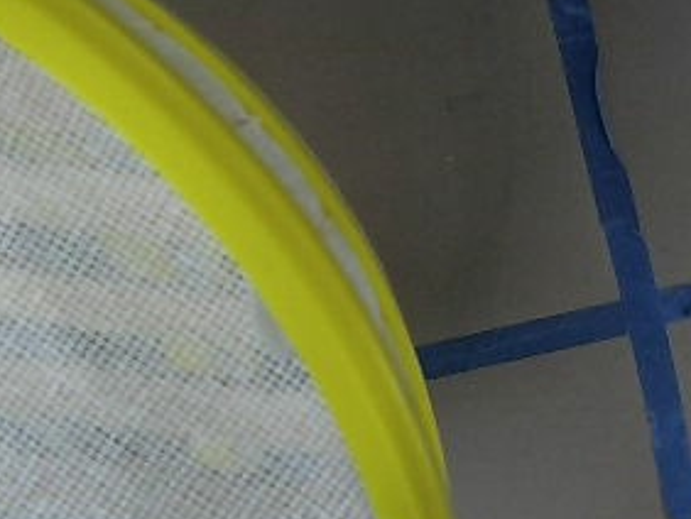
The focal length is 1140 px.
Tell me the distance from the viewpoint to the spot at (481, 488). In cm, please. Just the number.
32.3
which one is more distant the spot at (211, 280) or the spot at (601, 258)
spot at (601, 258)
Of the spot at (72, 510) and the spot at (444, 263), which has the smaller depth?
spot at (72, 510)
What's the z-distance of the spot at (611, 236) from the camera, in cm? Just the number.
30.6
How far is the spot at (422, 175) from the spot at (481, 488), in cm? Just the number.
9.1
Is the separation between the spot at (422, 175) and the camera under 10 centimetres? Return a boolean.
false
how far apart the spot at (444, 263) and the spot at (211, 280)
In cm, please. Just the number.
16.6
